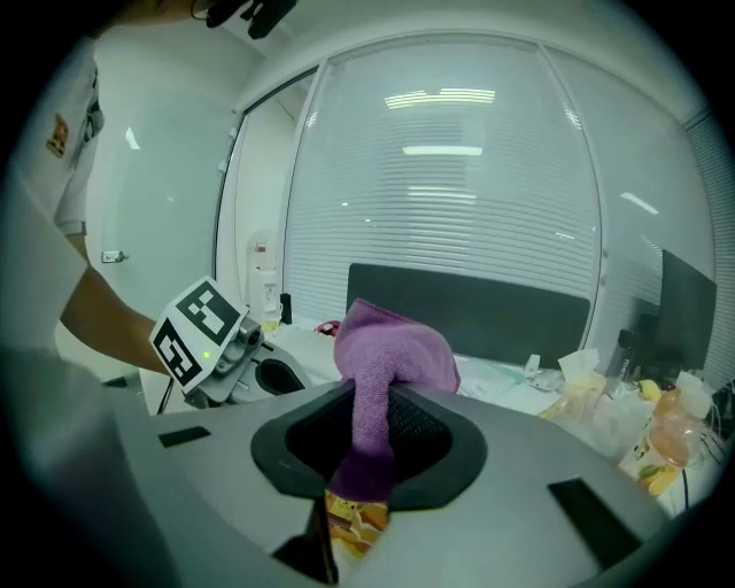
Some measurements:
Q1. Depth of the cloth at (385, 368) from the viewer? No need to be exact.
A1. 4 in

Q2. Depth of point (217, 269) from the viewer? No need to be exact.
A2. 47 in

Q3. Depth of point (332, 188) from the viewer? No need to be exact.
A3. 25 in

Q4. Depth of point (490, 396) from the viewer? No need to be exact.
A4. 12 in

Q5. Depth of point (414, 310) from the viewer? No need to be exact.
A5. 21 in

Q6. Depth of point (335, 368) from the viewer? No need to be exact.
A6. 14 in

